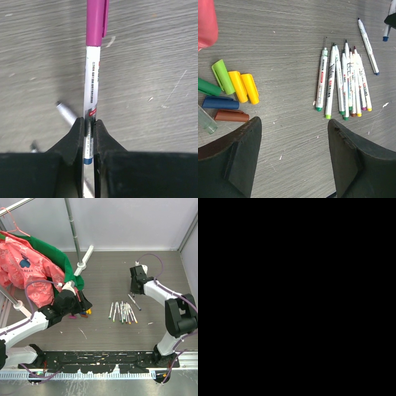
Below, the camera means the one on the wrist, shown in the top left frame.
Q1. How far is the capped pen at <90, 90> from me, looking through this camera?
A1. ~12.8 centimetres

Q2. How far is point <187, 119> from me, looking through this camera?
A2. ~19.9 centimetres

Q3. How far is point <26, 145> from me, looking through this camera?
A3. ~20.0 centimetres

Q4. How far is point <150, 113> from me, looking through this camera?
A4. ~19.6 centimetres

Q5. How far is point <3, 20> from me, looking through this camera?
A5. ~16.9 centimetres

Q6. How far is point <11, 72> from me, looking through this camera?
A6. ~18.1 centimetres

